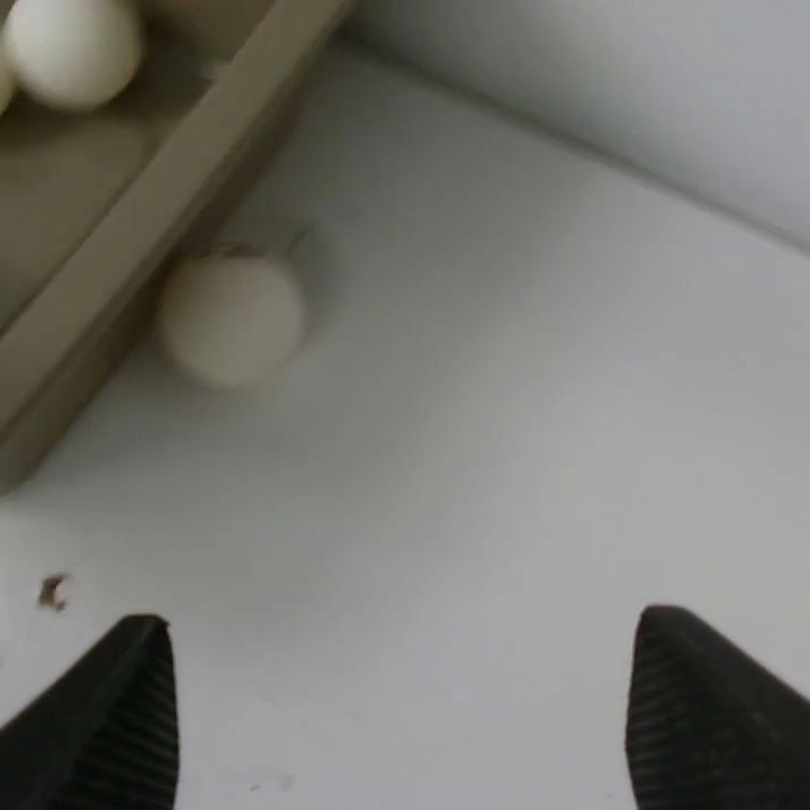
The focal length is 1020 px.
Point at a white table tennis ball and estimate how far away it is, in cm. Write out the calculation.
Location: (71, 37)
Endpoints: (9, 55), (143, 55)
Span in the image = 143 - 9 = 134 px
Real span ≈ 4.0 cm
Distance = focal length × real span / span in the image = 1020 × 4.0 / 134 = 30.4 cm
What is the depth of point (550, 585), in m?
0.275
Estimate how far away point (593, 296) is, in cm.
30.7
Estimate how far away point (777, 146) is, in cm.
29.3
